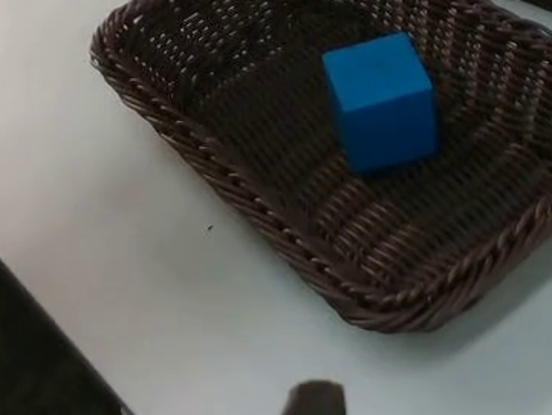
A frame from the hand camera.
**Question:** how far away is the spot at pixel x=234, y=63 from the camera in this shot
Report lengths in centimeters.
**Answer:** 59.7 cm.

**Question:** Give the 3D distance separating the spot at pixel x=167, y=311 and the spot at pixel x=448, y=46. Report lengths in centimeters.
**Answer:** 22.0 cm.

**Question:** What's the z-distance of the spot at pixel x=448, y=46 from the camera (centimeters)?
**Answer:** 53.7 cm.

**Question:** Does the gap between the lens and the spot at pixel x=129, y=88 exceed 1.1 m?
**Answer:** No.

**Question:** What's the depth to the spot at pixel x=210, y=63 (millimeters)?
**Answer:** 594 mm.

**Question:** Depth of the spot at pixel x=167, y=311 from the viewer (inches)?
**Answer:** 19.5 in.

